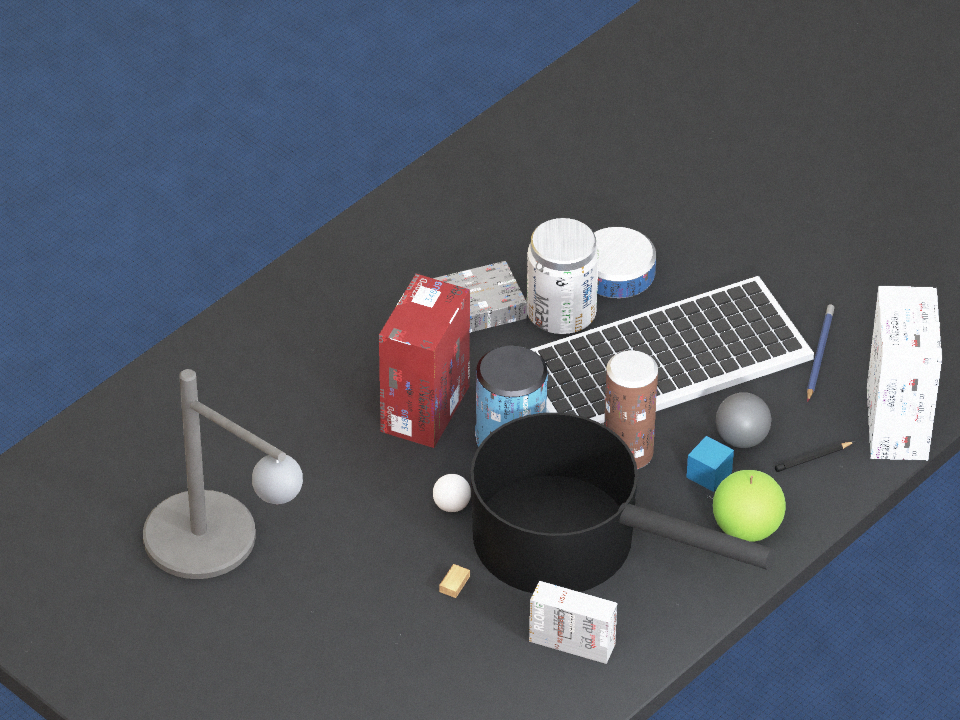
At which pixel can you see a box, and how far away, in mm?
(490, 295), 4056 mm

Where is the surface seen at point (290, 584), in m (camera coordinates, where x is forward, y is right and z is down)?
(3.800, -0.194, 0.229)

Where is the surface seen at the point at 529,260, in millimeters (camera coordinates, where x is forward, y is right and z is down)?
(4001, 53, -107)

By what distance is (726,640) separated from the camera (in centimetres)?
376.4

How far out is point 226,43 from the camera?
227.83 inches

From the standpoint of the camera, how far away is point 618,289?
4.075 m

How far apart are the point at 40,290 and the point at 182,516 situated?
161.7 centimetres

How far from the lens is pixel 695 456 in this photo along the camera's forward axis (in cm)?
388.0

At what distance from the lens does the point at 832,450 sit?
3.926 metres

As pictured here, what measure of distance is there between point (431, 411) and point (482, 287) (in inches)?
8.79

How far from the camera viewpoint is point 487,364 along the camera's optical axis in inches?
152.21

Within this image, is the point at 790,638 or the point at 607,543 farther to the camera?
the point at 790,638

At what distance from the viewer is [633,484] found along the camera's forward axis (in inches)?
149.38

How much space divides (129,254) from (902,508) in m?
1.202

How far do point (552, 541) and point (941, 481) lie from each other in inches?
60.43

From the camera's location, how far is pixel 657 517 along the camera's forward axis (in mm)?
3730

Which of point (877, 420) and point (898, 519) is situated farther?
point (898, 519)

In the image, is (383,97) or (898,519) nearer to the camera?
(898,519)

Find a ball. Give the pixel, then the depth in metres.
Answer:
(743, 420), 3.894 metres
